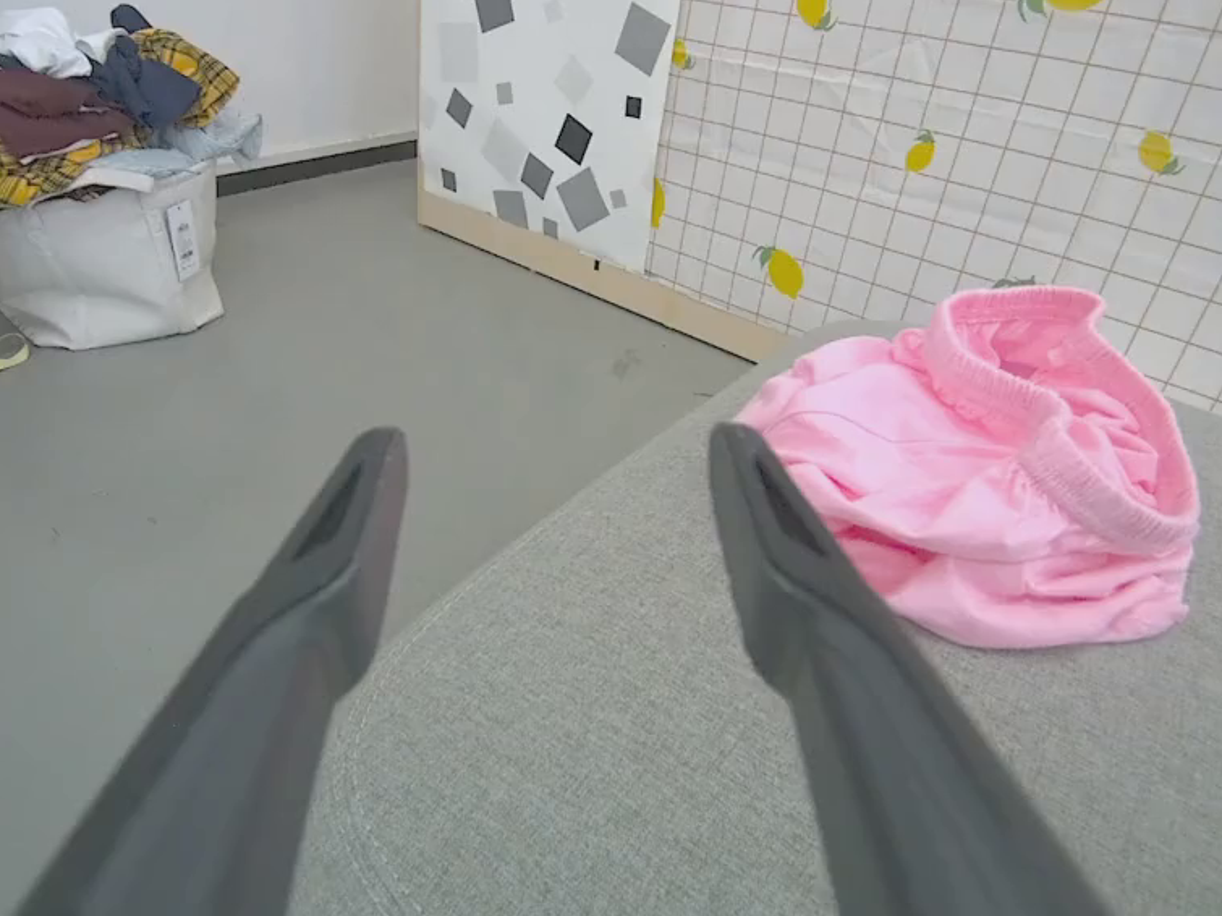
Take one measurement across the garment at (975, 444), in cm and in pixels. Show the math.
Physical size ≈ 14.9 cm
Endpoints: (903, 331), (1100, 641)
Size in pixels = √((1100 - 903)² + (641 - 331)²) = 367 px
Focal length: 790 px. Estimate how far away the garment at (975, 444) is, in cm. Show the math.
Distance = focal length × physical size / size in pixels = 790 × 14.9 / 367 = 32.1 cm
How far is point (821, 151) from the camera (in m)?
1.044
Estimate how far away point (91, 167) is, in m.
1.037
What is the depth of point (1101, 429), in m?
0.331
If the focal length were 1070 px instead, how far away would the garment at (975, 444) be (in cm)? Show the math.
Distance = focal length × physical size / size in pixels = 1070 × 14.9 / 367 = 43.4 cm
